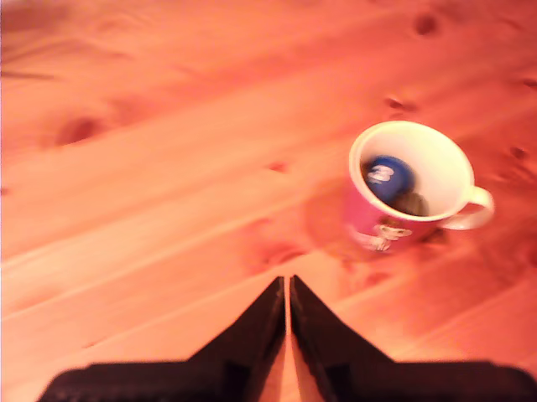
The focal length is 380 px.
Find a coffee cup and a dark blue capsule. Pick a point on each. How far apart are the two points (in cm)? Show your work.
Coffee cup: at (445, 172), depth ≈ 28.1 cm
Dark blue capsule: at (388, 176), depth ≈ 29.5 cm
Gap in the image plane ≈ 3.7 cm
Depth gap = 29.5 − 28.1 = 1.4 cm
Straight-line distance = √(gap in the image plane² + depth gap²) = √(3.7² + 1.4²) = 4.0 cm
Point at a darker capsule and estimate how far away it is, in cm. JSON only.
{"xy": [411, 201], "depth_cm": 30.1}
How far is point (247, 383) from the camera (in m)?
0.063
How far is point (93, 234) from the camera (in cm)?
32.3
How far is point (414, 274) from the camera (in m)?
0.315
